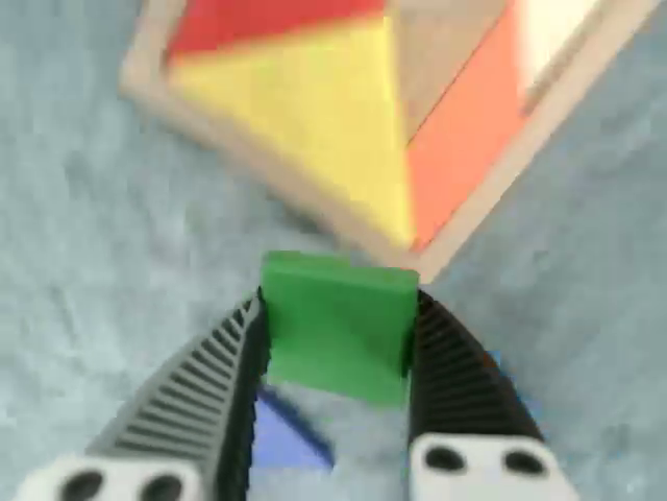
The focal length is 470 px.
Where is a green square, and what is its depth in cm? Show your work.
Location: (336, 329)
Endpoints: (327, 390), (343, 258)
Span in the image = sqrt((343 - 327)^2 + (390 - 258)^2) = 133 px
Actual span ≈ 3.6 cm
Depth = focal length * actual span / span in the image = 470 * 3.6 / 133 = 12.7 cm
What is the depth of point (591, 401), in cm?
19.6
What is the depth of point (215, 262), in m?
0.177
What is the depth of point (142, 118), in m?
0.155
